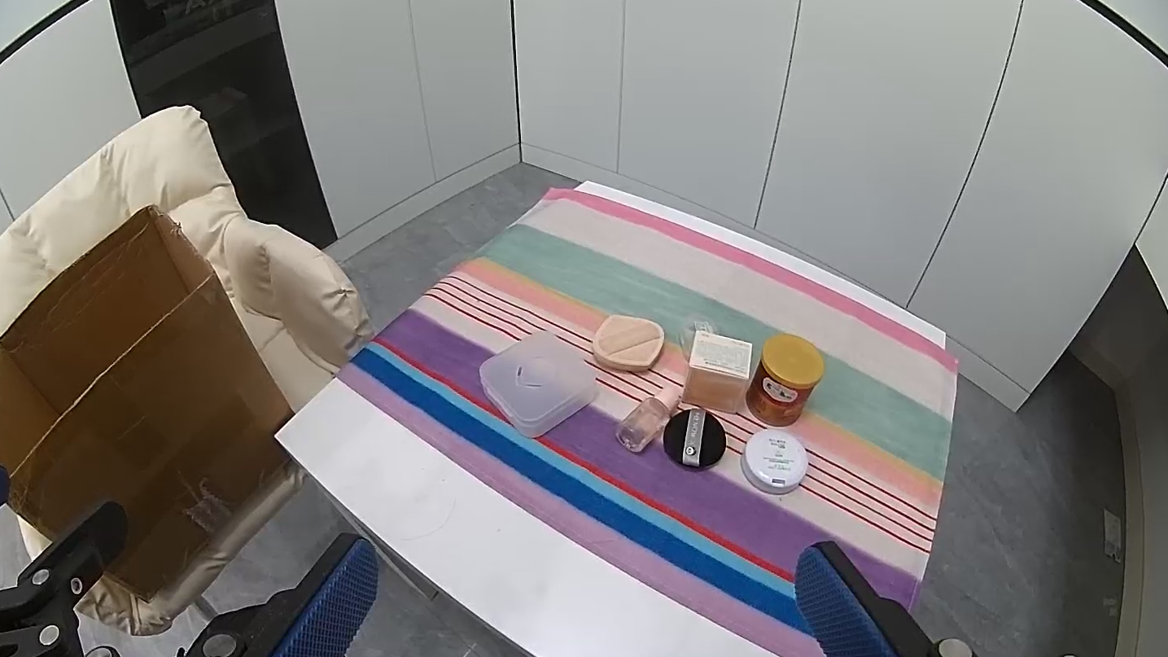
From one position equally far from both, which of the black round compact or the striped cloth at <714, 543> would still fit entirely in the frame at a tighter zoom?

the black round compact

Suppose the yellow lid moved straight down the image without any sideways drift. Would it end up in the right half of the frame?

yes

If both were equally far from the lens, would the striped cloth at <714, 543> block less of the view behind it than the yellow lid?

no

